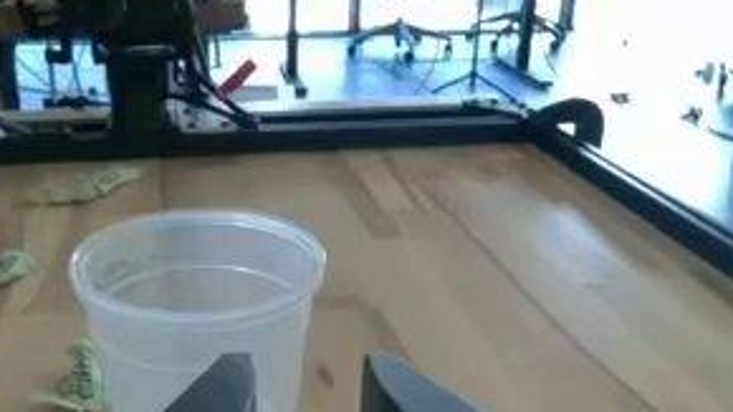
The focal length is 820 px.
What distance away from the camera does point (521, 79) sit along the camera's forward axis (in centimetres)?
440.5

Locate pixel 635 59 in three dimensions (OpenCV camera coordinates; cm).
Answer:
(143.4, -78.6, 477.4)

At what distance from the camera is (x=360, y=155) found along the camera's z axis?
75.5cm

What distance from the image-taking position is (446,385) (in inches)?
16.26

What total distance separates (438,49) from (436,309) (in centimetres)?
429.5

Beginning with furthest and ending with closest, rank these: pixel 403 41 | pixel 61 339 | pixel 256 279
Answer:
pixel 403 41, pixel 61 339, pixel 256 279

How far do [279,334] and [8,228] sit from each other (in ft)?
1.102

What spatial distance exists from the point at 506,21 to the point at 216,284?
14.584ft

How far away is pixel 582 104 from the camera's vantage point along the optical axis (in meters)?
0.796

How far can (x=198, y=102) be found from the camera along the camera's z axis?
2.429 feet

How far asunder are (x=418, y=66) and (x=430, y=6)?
0.378 m

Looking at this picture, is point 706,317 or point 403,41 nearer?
point 706,317

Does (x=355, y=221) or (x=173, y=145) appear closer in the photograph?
(x=355, y=221)

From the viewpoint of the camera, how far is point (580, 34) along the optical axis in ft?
16.208

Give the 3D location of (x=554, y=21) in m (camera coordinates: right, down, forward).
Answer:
(1.011, -1.007, 4.796)

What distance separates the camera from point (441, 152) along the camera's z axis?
773 mm

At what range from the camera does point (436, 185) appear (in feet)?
2.262

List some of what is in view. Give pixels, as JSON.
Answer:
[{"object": "cup", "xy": [198, 314]}]
